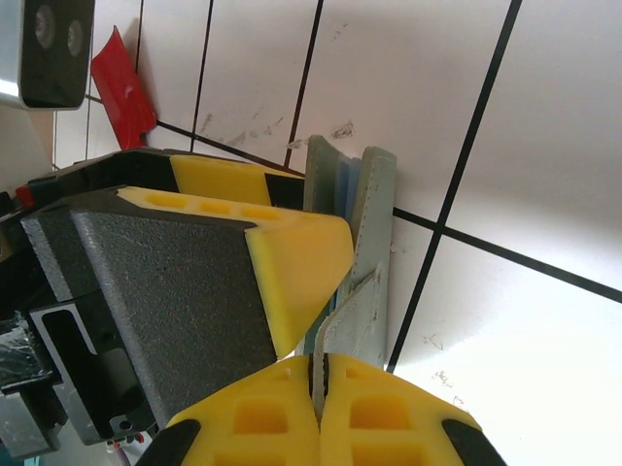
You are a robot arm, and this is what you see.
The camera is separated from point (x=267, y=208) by 0.11 m.
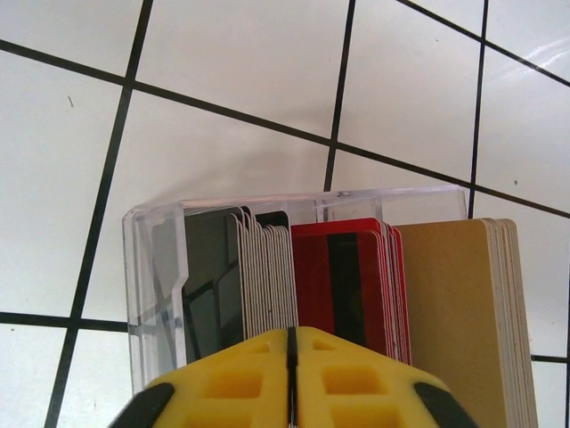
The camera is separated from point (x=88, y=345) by 0.14 m.
